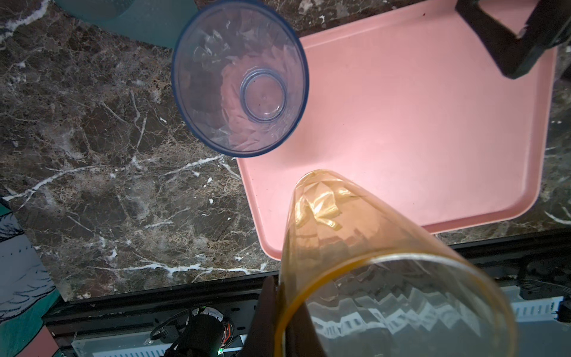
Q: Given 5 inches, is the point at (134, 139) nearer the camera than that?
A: No
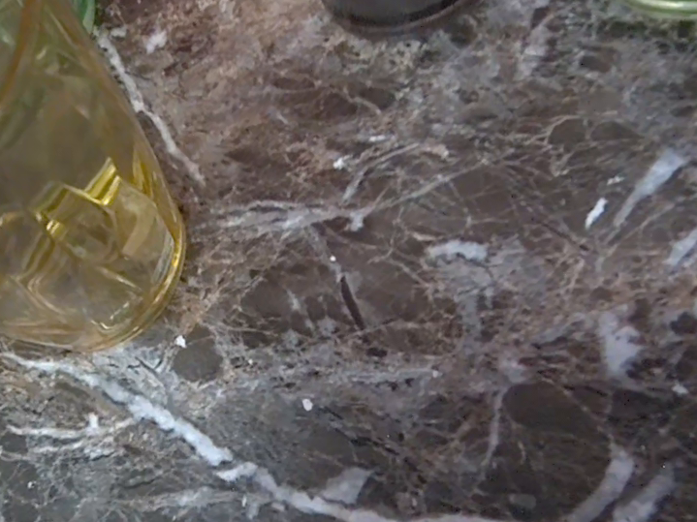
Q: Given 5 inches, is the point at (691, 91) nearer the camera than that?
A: No
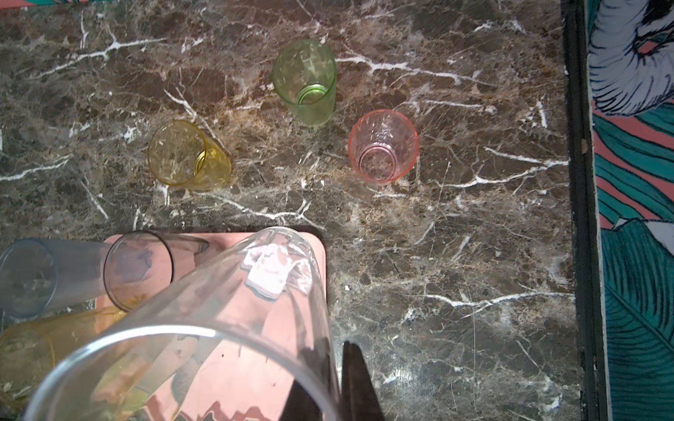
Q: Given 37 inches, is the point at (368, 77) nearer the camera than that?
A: Yes
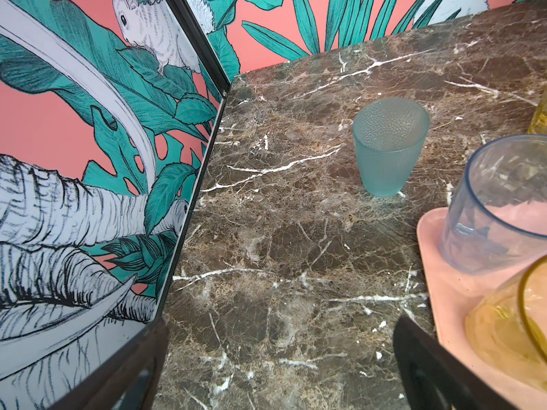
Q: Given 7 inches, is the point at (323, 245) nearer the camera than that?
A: No
